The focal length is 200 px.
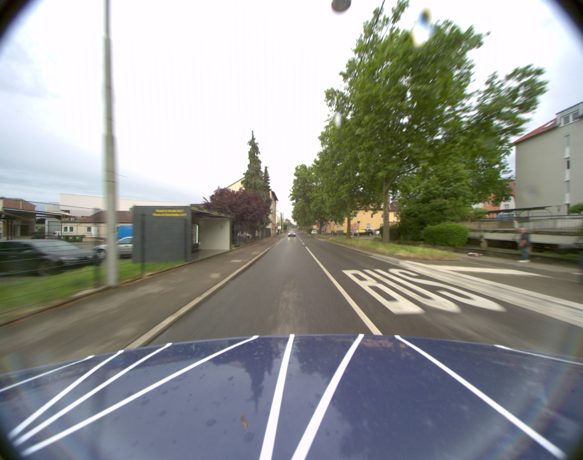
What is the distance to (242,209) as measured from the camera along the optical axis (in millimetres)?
19835

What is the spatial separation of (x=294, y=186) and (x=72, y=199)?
68.7 m

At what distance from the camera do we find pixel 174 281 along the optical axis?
254 inches

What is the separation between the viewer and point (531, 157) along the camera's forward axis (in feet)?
89.1

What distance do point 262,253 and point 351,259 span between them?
6.30 m

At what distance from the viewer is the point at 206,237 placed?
48.8 feet

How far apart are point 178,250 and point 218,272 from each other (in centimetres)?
223

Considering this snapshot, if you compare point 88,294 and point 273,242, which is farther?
point 273,242

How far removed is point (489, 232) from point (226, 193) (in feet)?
71.0

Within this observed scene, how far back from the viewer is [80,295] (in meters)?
4.72

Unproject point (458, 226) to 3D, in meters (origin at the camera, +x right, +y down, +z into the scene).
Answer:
(11.88, -0.39, 14.67)

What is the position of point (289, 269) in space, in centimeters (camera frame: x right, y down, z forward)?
(-13, 160, 880)

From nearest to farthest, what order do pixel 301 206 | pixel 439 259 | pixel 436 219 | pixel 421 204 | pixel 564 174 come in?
pixel 439 259, pixel 436 219, pixel 421 204, pixel 564 174, pixel 301 206

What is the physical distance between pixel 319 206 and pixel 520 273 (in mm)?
36161

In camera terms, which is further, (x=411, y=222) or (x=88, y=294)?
(x=411, y=222)

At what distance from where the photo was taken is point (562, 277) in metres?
7.05

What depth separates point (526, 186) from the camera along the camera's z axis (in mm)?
27811

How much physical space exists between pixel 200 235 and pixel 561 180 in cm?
3992

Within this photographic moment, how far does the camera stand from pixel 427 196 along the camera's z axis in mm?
21994

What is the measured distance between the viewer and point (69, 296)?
421cm

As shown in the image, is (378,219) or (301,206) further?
(301,206)

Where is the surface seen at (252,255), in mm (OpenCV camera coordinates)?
(-2607, 1508, 13335)

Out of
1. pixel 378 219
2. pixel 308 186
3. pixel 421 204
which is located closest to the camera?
pixel 421 204
